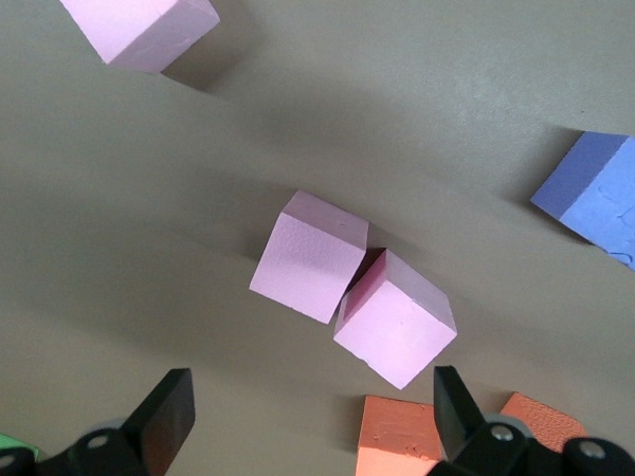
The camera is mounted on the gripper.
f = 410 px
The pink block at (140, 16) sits 8.7 inches from the gripper's fingertips.
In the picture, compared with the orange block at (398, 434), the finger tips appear higher.
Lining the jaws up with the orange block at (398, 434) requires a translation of 2.3 inches right and 4.9 inches down.
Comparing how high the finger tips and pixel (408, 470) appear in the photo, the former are higher.
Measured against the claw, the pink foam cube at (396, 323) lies right.
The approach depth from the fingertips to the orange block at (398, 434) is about 5.6 inches.
